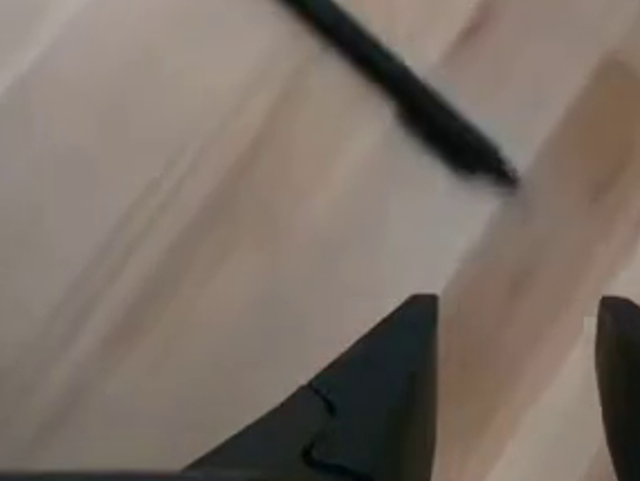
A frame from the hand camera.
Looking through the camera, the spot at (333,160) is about 8.8 inches away.
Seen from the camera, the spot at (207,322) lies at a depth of 8.6 inches.
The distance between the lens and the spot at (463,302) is 8.7 inches.
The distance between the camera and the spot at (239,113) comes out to 8.9 inches.
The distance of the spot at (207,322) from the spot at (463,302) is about 3.0 inches.
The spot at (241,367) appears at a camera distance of 8.6 inches.
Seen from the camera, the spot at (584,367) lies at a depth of 8.7 inches.
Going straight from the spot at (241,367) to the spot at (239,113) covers 2.9 inches.
